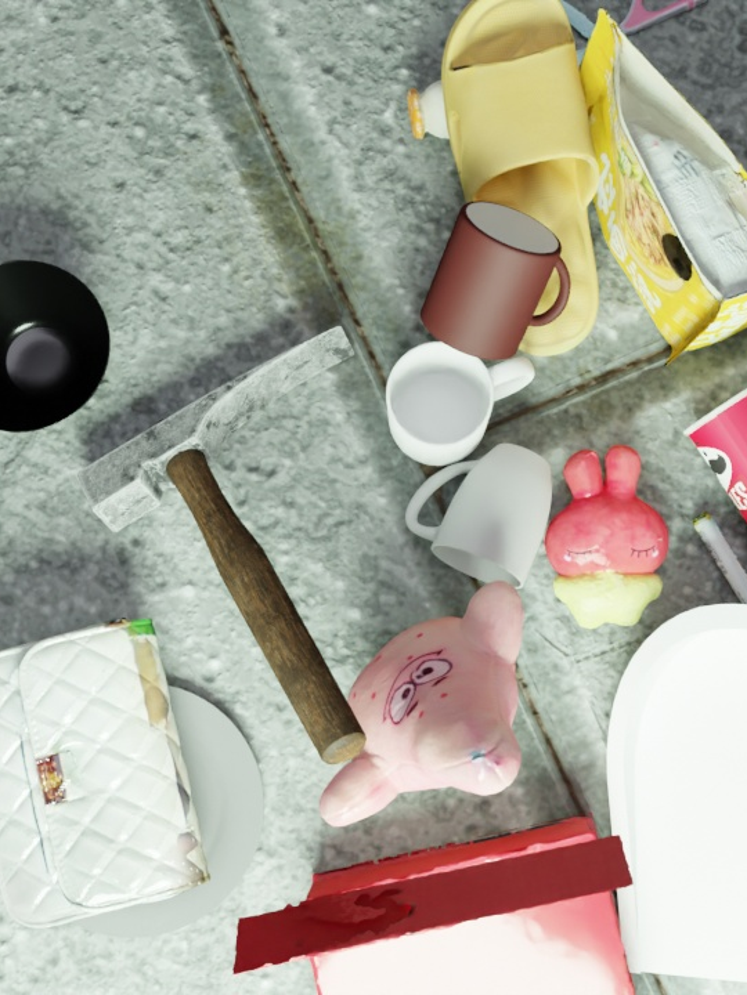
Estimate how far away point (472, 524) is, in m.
0.888
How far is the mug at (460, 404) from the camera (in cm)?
91.2
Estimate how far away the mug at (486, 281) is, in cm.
87.5
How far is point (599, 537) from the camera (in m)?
0.907
